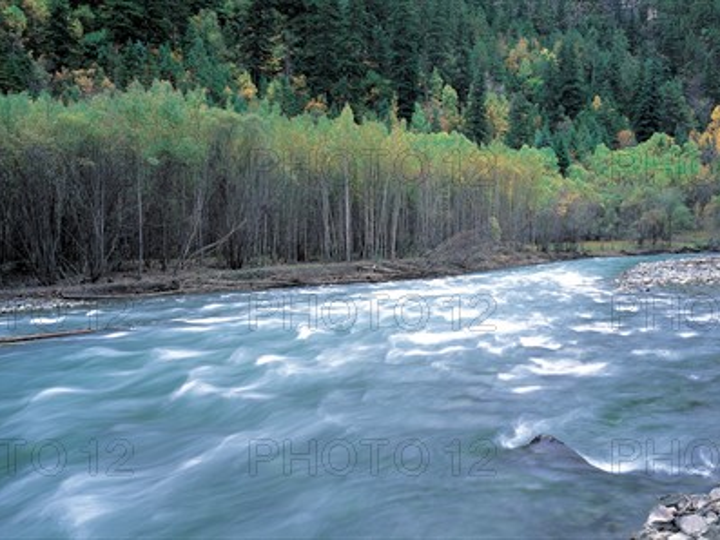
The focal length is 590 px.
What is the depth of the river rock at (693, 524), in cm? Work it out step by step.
Endpoints: (676, 522), (709, 522)
True size ~ 35.9 cm
Size in the image = 709 - 676 = 33 px
Depth = focal length * true size / size in the image = 590 * 35.9 / 33 = 641.8 cm
